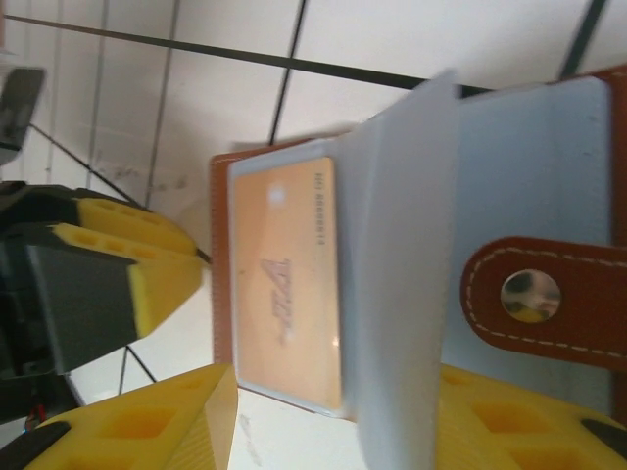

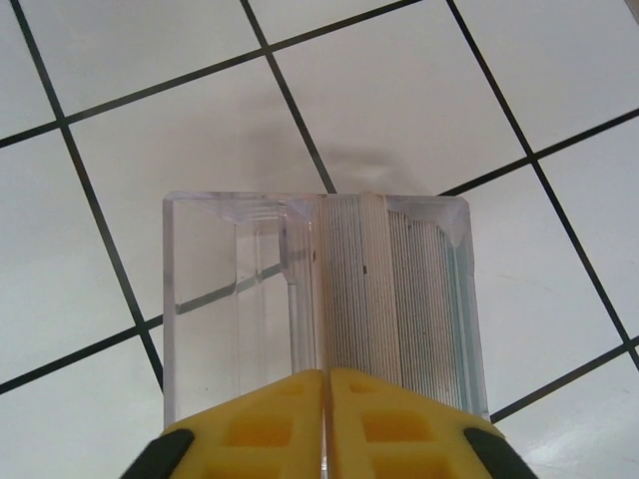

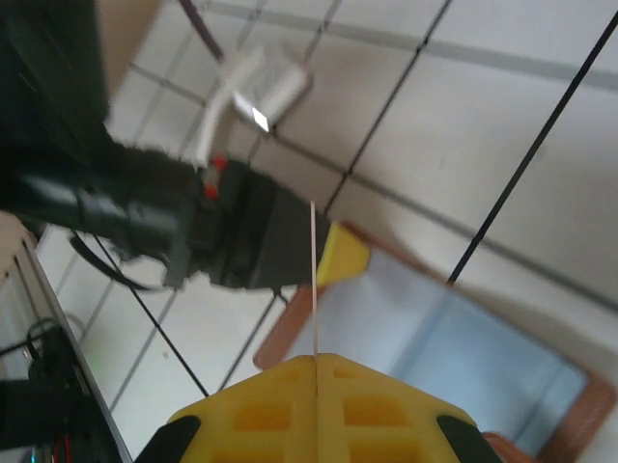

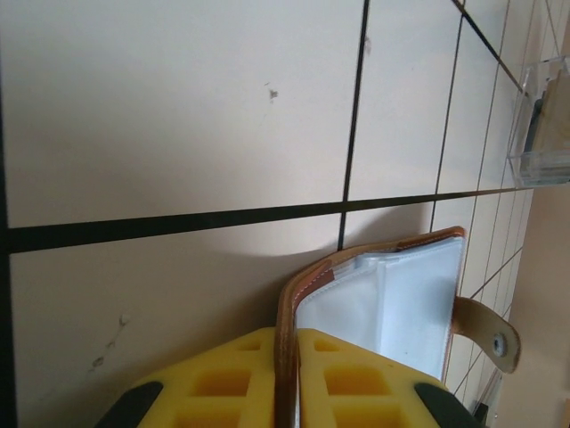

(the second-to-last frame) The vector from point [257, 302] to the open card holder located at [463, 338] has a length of 150 mm.
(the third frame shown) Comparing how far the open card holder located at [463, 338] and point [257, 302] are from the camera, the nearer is the open card holder located at [463, 338].
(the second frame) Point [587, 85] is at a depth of 205 mm.
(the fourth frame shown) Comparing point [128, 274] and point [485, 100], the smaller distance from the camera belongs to point [128, 274].
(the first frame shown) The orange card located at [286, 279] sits 143 mm from the camera.
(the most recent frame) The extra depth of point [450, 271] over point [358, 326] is 42 mm.
